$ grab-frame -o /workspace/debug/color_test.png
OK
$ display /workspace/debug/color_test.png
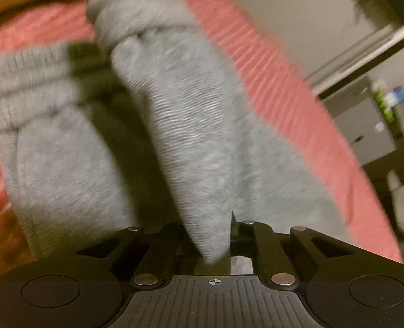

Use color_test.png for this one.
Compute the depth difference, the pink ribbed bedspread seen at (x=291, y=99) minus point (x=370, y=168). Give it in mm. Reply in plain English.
Roughly -900 mm.
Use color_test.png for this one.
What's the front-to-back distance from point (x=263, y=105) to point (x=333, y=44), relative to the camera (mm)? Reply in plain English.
Depth difference is 975 mm.
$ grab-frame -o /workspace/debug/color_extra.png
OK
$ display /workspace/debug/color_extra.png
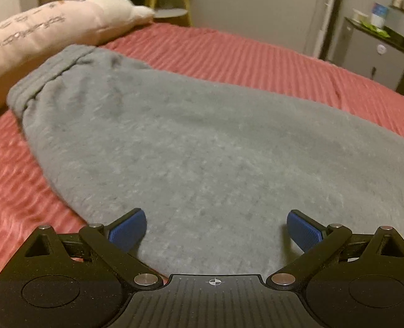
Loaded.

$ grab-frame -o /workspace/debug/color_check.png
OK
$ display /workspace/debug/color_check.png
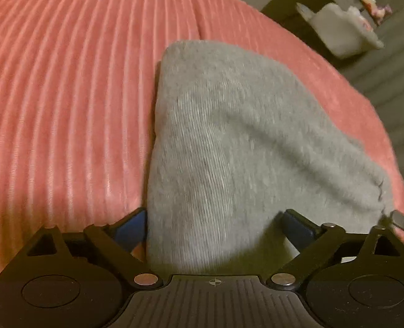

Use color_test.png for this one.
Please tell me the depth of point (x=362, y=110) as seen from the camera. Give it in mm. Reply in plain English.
1051 mm.
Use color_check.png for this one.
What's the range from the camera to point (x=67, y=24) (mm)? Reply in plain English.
Approximately 145 mm.
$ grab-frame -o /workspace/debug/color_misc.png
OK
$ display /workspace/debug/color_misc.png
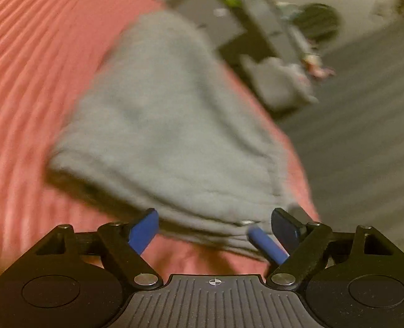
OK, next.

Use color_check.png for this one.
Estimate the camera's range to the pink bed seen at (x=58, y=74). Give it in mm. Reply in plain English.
Its depth is about 132 mm.
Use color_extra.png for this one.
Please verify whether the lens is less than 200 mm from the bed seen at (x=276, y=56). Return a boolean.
False
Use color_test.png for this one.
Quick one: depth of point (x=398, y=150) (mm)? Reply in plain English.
Close to 1072 mm.
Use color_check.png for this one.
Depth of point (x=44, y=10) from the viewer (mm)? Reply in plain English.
Roughly 135 mm from the viewpoint.
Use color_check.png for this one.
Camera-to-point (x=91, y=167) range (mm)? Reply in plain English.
I'd estimate 128 mm.
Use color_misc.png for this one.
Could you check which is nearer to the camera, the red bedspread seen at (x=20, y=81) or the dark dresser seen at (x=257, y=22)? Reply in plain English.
The red bedspread, it seems.
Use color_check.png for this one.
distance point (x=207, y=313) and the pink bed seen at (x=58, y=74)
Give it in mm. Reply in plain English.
roughly 162 mm
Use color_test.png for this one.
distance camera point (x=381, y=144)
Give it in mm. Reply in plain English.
I'd say 1085 mm.
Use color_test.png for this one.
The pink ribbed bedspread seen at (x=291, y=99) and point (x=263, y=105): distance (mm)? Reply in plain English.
I'd say 96 mm.
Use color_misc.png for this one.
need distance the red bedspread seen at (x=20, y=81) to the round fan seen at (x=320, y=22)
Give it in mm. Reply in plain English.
2083 mm
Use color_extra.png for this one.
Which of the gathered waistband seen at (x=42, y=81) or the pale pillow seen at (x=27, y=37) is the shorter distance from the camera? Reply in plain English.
Pretty sure it's the gathered waistband.
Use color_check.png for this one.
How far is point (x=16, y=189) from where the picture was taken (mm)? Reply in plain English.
Estimated at 99 mm.
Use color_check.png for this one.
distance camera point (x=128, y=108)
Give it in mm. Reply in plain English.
153 mm.
